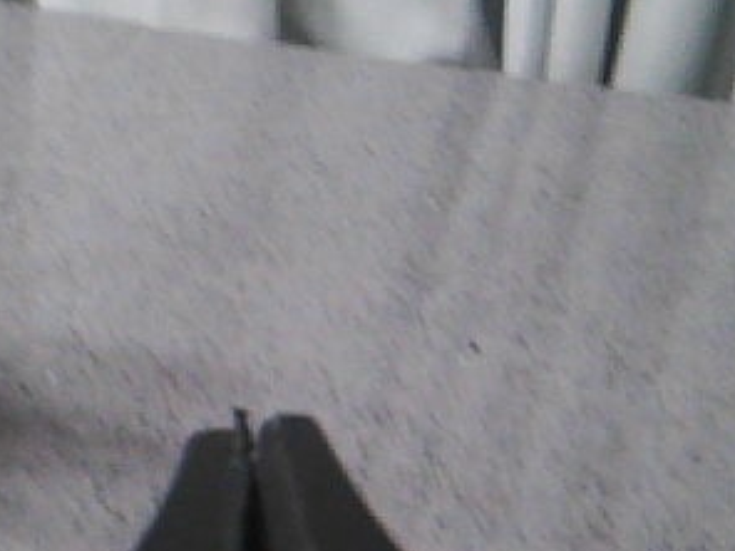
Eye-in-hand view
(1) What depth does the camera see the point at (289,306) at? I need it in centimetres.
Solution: About 38.5 cm from the camera.
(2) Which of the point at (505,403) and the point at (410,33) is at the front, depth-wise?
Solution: The nearer one is the point at (505,403).
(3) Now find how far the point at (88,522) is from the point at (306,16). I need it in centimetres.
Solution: My estimate is 39.8 cm.
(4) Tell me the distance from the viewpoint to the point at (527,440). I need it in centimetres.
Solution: Approximately 34.0 cm.
